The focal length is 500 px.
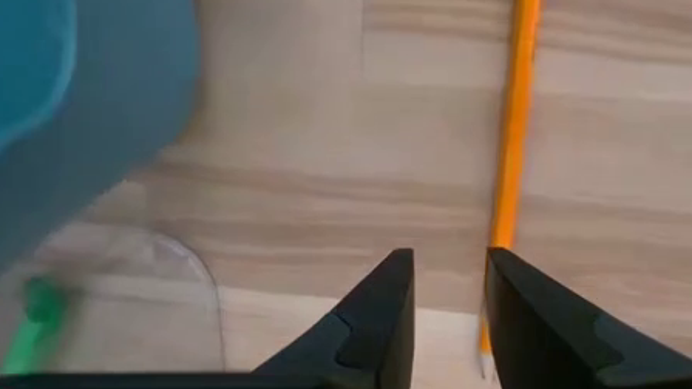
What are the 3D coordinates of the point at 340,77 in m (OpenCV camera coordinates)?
(-0.001, -0.042, 0.179)

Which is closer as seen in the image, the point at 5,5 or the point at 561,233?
the point at 561,233

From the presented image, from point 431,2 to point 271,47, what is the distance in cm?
5.9

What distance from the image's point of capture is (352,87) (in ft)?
0.59

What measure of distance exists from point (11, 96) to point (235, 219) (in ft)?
0.32

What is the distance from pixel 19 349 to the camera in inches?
9.74

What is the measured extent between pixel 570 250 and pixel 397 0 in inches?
4.33

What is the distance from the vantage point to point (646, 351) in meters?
0.06

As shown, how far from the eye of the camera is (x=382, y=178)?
0.19 metres

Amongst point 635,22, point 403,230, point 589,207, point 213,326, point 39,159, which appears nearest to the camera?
point 39,159

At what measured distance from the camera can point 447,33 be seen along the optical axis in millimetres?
165

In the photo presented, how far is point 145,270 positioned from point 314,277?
0.246 ft

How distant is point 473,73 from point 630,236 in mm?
84

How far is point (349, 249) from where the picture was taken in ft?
0.67

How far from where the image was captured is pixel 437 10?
0.16 m

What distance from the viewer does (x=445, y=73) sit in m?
0.17

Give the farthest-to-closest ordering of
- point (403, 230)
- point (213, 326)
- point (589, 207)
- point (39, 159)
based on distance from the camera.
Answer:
point (213, 326) → point (403, 230) → point (589, 207) → point (39, 159)

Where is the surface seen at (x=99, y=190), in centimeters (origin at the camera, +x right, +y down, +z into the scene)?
(-6.9, -0.1, 15.1)

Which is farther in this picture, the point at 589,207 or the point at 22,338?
the point at 22,338

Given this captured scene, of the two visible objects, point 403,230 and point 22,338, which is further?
point 22,338

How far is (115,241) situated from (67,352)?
0.07 meters

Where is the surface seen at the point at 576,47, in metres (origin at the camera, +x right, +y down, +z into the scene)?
(0.076, -0.049, 0.156)

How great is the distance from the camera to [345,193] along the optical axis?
19.5cm
